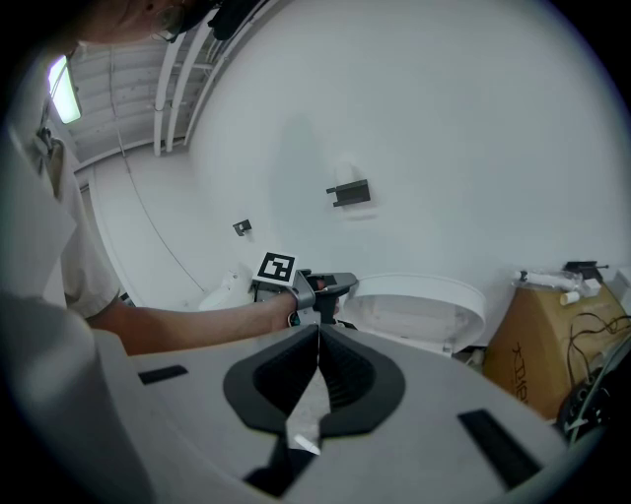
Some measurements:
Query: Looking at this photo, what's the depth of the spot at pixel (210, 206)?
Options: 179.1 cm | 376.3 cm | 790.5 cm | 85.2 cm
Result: 179.1 cm
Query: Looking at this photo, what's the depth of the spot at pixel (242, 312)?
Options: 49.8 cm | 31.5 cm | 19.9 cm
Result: 19.9 cm
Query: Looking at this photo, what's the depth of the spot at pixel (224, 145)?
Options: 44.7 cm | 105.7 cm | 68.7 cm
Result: 105.7 cm
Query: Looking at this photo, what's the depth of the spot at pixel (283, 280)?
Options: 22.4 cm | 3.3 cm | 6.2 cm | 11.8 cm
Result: 22.4 cm
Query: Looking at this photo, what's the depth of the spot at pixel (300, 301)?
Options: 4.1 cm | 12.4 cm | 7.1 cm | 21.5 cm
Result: 21.5 cm
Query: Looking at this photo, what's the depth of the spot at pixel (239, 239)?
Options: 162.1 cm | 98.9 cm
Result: 162.1 cm
